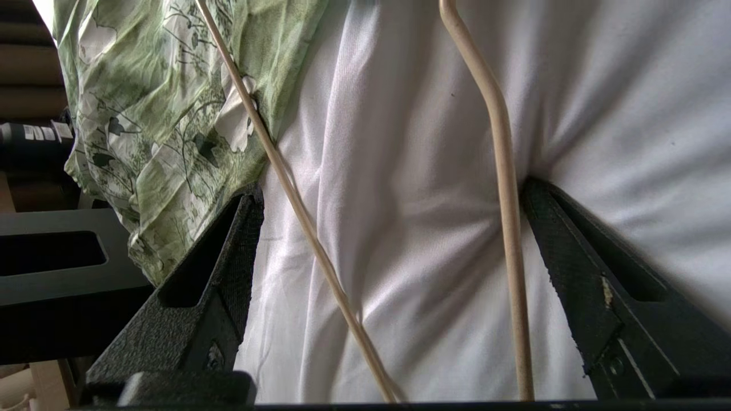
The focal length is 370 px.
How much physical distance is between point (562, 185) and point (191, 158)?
8.80 inches

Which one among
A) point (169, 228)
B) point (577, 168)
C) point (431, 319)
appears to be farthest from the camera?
point (169, 228)

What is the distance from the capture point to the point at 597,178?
0.085 metres

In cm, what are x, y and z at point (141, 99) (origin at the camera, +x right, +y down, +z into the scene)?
(-16.8, -8.0, 27.1)

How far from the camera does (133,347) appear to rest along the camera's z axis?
0.218ft

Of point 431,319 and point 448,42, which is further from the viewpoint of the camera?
point 431,319

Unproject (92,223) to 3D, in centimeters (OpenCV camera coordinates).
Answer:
(-37.0, 2.2, 49.2)

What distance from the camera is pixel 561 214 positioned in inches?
3.27

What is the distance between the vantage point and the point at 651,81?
70 millimetres

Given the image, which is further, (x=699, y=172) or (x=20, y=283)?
(x=20, y=283)

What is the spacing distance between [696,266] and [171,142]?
27.3cm

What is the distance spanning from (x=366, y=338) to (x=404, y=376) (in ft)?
0.065

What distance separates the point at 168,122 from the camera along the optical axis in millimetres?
255

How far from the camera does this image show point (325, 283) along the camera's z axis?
15.8cm

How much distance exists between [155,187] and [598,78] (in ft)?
0.971

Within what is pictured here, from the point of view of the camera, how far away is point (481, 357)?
4.35 inches

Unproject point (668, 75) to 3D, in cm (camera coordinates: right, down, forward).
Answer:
(5.6, -2.4, 6.8)

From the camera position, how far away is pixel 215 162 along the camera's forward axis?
0.740 ft

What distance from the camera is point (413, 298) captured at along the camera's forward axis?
0.124 meters

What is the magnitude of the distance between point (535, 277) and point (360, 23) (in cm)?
8.8

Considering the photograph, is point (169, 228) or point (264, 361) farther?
point (169, 228)

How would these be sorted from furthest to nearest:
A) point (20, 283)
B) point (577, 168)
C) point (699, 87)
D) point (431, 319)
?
1. point (20, 283)
2. point (431, 319)
3. point (577, 168)
4. point (699, 87)

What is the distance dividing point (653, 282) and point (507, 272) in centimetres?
3.0
